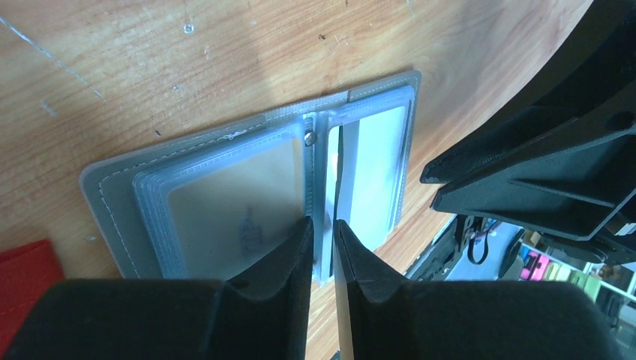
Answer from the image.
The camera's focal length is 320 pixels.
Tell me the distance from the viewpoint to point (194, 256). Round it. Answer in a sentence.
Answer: The camera is separated from point (194, 256) by 11 cm.
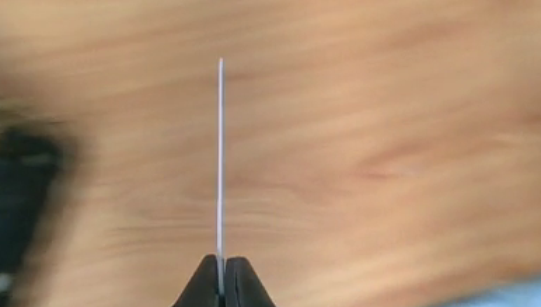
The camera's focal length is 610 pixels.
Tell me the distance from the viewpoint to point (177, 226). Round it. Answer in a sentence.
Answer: The camera is separated from point (177, 226) by 40 cm.
